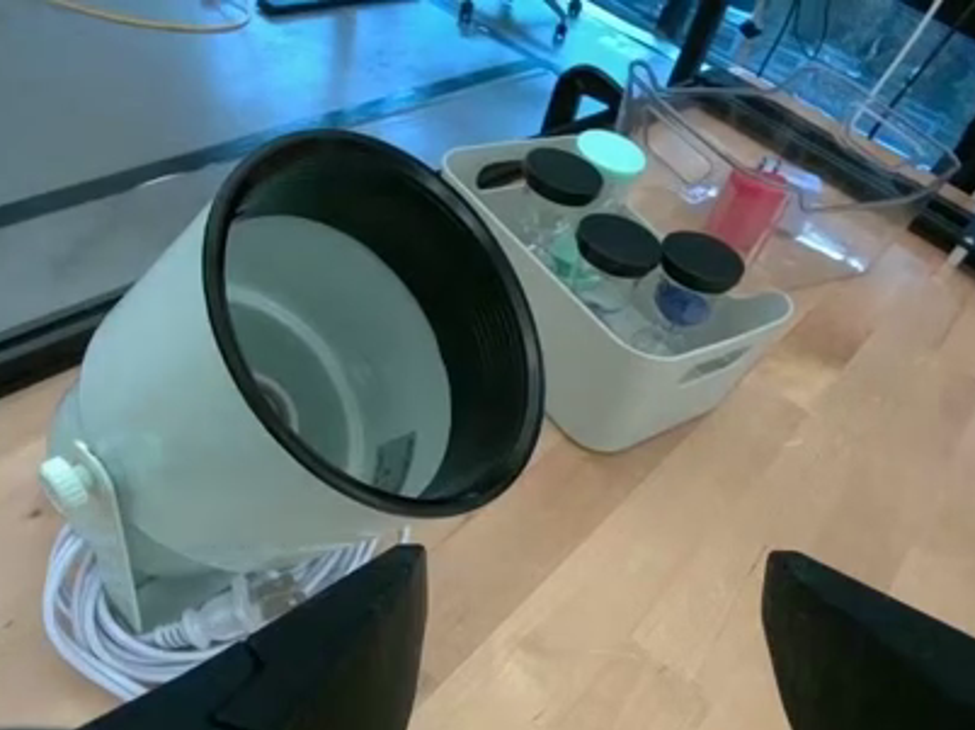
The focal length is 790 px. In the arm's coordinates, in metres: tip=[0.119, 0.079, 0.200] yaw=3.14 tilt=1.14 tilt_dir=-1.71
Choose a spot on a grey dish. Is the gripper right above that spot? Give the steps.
Grey dish: at (306, 386)
Where the gripper would land: below the image
Gap right in the image: about -0.056 m
Gap up in the image: about 0.160 m
Image right, in the arm's axes = (cos(yaw), sin(yaw)) = (cos(3.14), sin(3.14)) = (-1.000, 0.002)
Image up, in the arm's axes = (-sin(yaw), cos(yaw)) = (-0.002, -1.000)
Move = gap right * image right + gap up * image up = -0.056 * (-1.000, 0.002) + 0.160 * (-0.002, -1.000) = (0.056, -0.160) m
New position = tip + move = (0.119, 0.079) + (0.056, -0.160) = (0.175, -0.081) m
Distance to move = sqrt(0.056^2 + (-0.160)^2) = 0.170 m
Lined up (within 0.02 m)? 0.170 >= 0.02, so no
